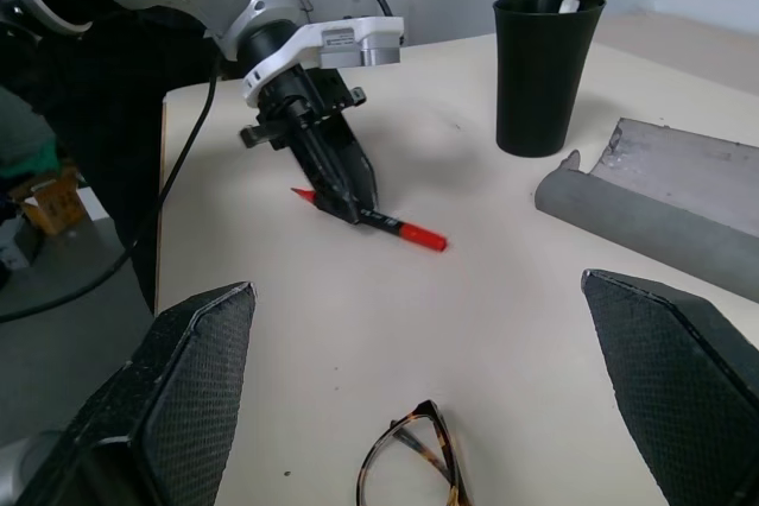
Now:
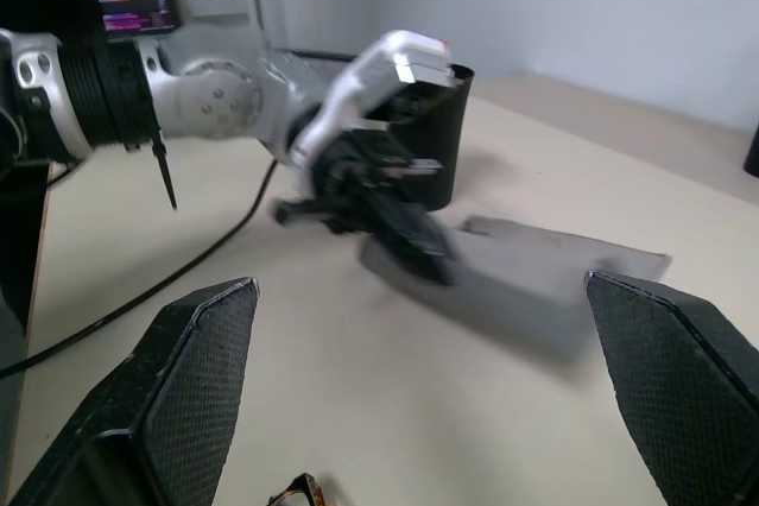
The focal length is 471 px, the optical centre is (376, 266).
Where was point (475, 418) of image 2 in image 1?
[602, 363]
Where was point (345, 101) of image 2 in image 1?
moved
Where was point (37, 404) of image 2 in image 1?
hidden
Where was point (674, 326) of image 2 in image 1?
on the gripper
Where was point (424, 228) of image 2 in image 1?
moved
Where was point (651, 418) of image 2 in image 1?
on the gripper
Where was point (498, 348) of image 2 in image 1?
hidden
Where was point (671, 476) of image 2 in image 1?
on the gripper
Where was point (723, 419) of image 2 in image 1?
on the gripper
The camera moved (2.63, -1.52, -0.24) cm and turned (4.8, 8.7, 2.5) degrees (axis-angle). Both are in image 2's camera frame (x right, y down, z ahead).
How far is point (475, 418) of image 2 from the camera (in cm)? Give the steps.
Match in image 1: (602, 363)
Lens distortion: small
Without the rotation = (602, 363) rotated by (-4.8, -8.7, -2.5) degrees = (527, 390)
Shift in x = 527 − 475 = 52 px
Pixels from centre = 527 − 376 = 151 px
Depth = (focal length × move right − pixels from centre × move ahead) ÷ shift = (471 × 2.63 − 151 × (-0.24)) ÷ 52 = (1238.73 − (-36.24)) ÷ 52 = 1274.97 ÷ 52 = 24.5 cm
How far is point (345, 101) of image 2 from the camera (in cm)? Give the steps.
Match in image 1: it moved, so can't triangulate
Estimated depth ≈ 26.1 cm
